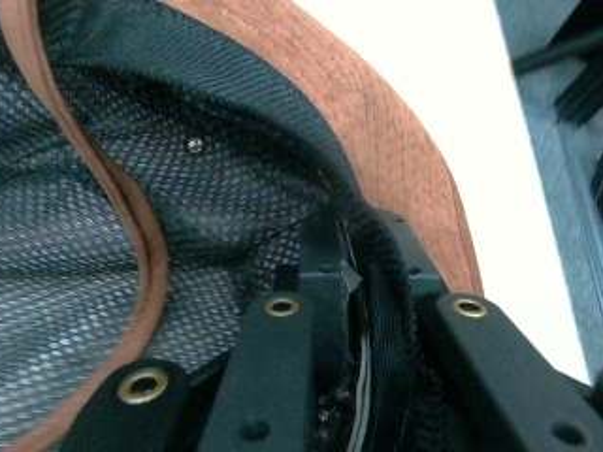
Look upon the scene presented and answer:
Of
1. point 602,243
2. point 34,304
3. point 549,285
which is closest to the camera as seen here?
point 34,304

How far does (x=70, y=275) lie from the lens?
0.13 m

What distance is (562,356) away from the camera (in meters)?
0.16

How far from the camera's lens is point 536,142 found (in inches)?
44.58

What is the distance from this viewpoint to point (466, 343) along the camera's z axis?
0.06 meters

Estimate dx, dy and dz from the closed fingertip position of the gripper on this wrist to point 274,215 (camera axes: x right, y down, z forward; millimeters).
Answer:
(-20, -10, 27)

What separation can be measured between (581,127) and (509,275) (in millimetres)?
1306

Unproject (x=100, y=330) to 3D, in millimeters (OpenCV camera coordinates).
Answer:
(-58, 30, 119)

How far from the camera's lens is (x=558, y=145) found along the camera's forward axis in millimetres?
1140

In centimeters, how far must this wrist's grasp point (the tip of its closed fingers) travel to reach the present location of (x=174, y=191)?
6.0

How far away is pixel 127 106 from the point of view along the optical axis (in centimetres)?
13.4

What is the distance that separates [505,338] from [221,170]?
99mm

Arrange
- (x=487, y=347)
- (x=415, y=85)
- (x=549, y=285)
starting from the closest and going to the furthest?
(x=487, y=347)
(x=549, y=285)
(x=415, y=85)

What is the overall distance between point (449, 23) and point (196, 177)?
0.21 metres

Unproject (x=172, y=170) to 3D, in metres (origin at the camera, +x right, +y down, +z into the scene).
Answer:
(-0.042, -0.018, 0.135)

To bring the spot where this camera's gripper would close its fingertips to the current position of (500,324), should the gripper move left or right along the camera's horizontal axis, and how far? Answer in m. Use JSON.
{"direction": "right", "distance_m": 0.022}

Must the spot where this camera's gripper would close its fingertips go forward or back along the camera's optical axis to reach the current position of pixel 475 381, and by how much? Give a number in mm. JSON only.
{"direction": "back", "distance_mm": 54}

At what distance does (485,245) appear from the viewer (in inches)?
7.01

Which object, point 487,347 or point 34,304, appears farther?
point 34,304

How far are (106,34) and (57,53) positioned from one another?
17 mm

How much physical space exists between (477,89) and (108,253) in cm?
20.8

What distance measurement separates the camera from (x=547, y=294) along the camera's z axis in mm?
172

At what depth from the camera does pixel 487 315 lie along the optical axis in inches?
2.77

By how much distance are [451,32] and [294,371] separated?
0.26 metres

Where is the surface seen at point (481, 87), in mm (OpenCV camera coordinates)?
(103, -79, 231)

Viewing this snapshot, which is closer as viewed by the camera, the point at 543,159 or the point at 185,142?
the point at 185,142
